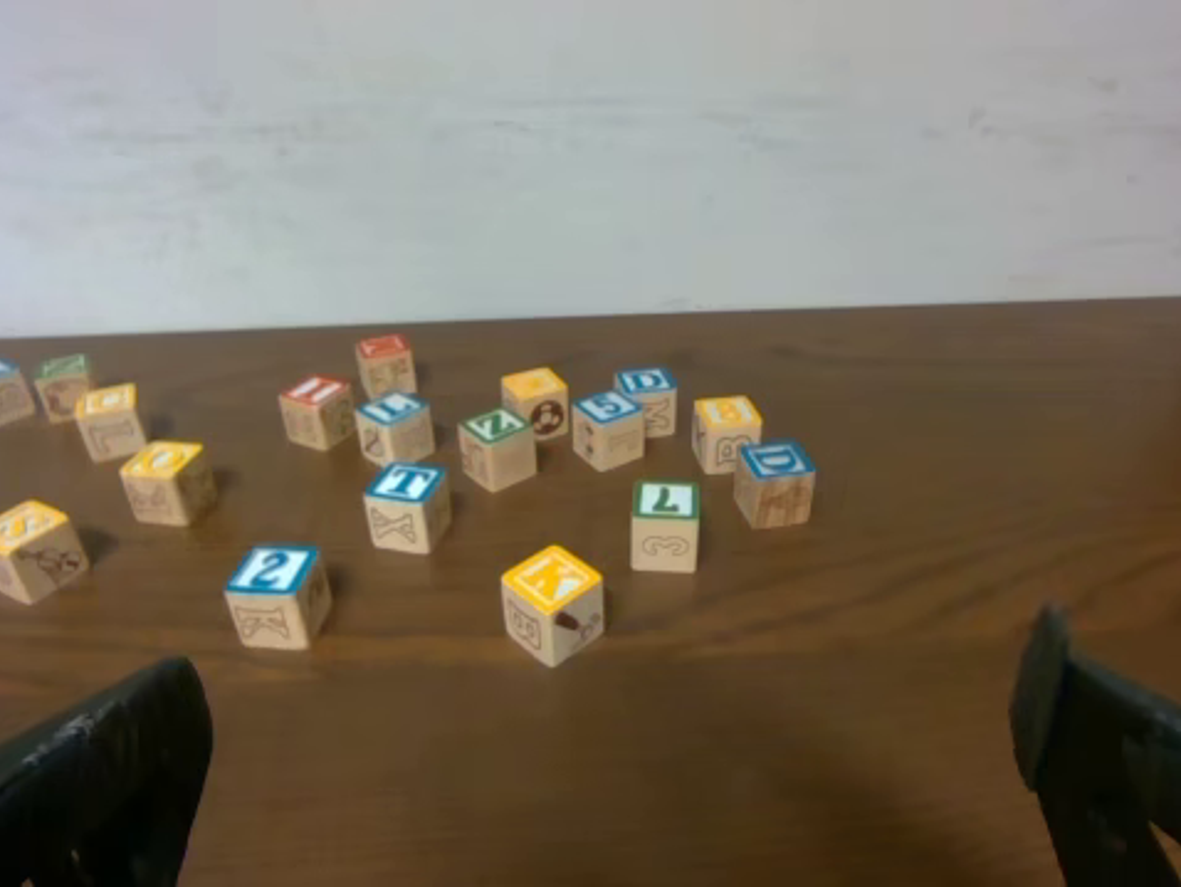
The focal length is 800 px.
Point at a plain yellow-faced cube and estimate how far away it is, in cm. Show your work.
Position in the image: (28, 549)
Endpoints: (8, 511), (50, 595)
Span in the image = √((50 − 8)² + (595 − 511)²) = 94 px
Real span ≈ 4.2 cm
Depth = focal length × real span / span in the image = 800 × 4.2 / 94 = 35.7 cm
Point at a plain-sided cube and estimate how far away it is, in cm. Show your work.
Position in the image: (554, 618)
Endpoints: (527, 561), (582, 649)
Span in the image = √((582 − 527)² + (649 − 561)²) = 104 px
Real span ≈ 4.1 cm
Depth = focal length × real span / span in the image = 800 × 4.1 / 104 = 31.5 cm
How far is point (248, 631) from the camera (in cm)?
32.4
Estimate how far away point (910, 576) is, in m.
0.363
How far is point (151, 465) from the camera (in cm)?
38.9
